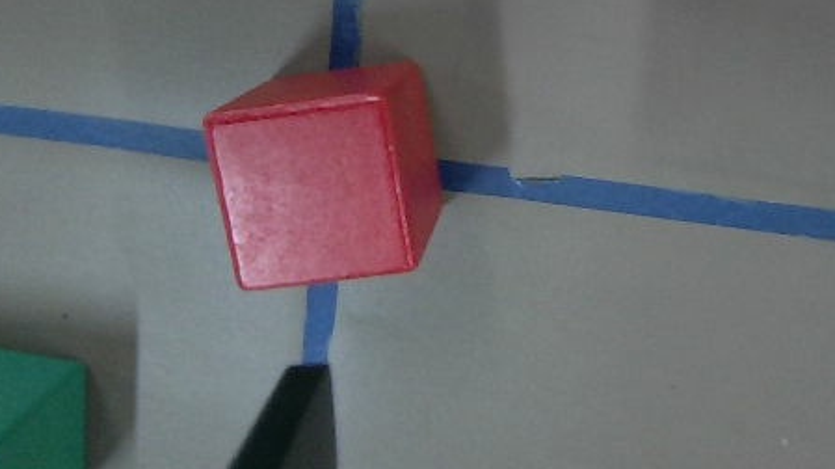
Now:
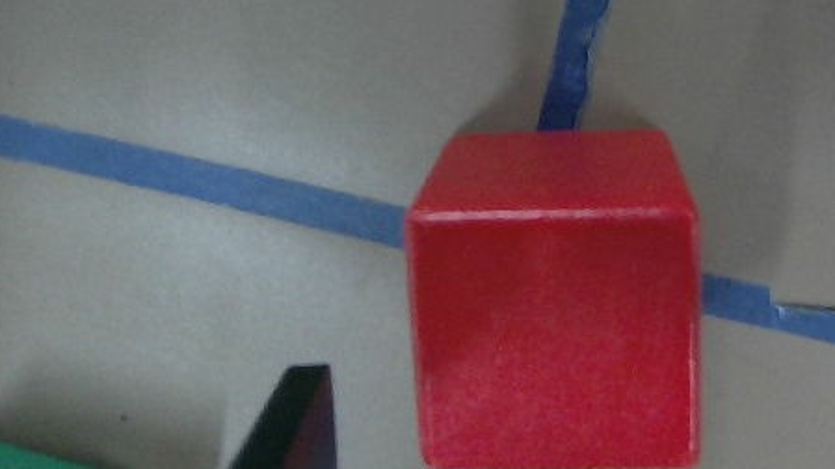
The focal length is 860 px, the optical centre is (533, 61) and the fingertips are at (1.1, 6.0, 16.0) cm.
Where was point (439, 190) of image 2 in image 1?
[234, 105]
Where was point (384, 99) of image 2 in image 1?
[218, 59]
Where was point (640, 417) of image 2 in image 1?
[375, 240]
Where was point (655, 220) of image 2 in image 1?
[367, 104]
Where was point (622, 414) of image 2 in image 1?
[362, 240]
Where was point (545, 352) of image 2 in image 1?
[307, 203]
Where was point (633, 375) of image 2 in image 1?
[367, 212]
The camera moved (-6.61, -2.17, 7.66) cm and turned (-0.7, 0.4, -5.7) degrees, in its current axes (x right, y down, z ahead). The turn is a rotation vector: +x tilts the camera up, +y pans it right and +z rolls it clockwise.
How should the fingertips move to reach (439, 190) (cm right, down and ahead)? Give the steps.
In image 1: (234, 105)
Lens distortion: small
Without the rotation = (234, 105) rotated by (0.7, -0.4, 5.7) degrees = (225, 64)
Parallax in x = 225 − 439 = -214 px
Pixels from centre = 225 − 533 = -308 px
Depth = (focal length × move right − pixels from centre × move ahead) / parallax = (860 × (-6.61) − (-308) × 7.66) / (-214) = (-5684.6 − (-2359.28)) / (-214) = -3325.32 / (-214) = 15.5 cm
Right of the camera = (x − centre x) × depth / focal length = (439 − 533) × 15.5 / 860 = -1.7 cm
Down from the camera = (y − centre y) × depth / focal length = (190 − 61) × 15.5 / 860 = 2.3 cm
From the fingertips = (right, down, depth) − fingertips = (-1.7, 2.3, 15.5) − (1.1, 6.0, 16.0) = (-2.8, -3.7, -0.5) cm
Between the fingers? no
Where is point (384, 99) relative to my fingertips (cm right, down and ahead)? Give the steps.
In image 1: (218, 59)
Lens distortion: small
Without the rotation = (218, 59) rotated by (0.7, -0.4, 5.7) degrees = (213, 17)
Parallax in x = 213 − 384 = -171 px
Pixels from centre = 213 − 533 = -320 px
Depth = (focal length × move right − pixels from centre × move ahead) / parallax = (860 × (-6.61) − (-320) × 7.66) / (-171) = (-5684.6 − (-2451.2)) / (-171) = -3233.4 / (-171) = 18.9 cm
Right of the camera = (x − centre x) × depth / focal length = (384 − 533) × 18.9 / 860 = -3.3 cm
Down from the camera = (y − centre y) × depth / focal length = (99 − 61) × 18.9 / 860 = 0.8 cm
From the fingertips = (right, down, depth) − fingertips = (-3.3, 0.8, 18.9) − (1.1, 6.0, 16.0) = (-4.4, -5.2, 2.9) cm
Between the fingers? no
